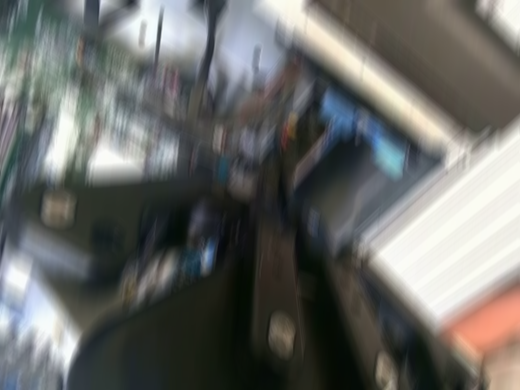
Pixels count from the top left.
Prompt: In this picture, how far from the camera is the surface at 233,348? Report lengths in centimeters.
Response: 6.6

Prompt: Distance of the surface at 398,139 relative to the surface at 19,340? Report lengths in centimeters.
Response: 40.4

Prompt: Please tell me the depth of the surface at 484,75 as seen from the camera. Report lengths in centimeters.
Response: 12.3

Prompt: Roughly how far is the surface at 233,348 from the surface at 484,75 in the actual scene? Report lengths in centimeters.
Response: 13.3

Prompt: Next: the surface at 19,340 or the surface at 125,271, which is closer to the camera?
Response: surface at 125,271

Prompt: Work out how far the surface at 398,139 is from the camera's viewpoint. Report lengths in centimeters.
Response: 15.2

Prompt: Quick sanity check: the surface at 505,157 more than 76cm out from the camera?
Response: No

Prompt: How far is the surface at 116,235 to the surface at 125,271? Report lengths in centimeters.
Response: 0.9

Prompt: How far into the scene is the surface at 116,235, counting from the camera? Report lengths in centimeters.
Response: 7.3

